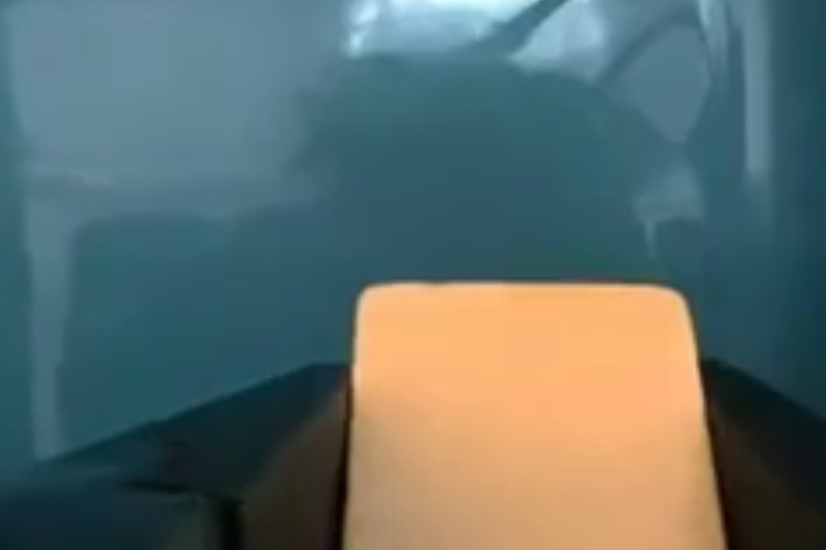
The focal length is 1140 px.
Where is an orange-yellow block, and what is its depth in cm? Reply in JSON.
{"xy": [523, 450], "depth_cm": 8.7}
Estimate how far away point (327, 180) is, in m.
0.14
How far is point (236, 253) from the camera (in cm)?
14.5
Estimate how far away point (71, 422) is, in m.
0.15
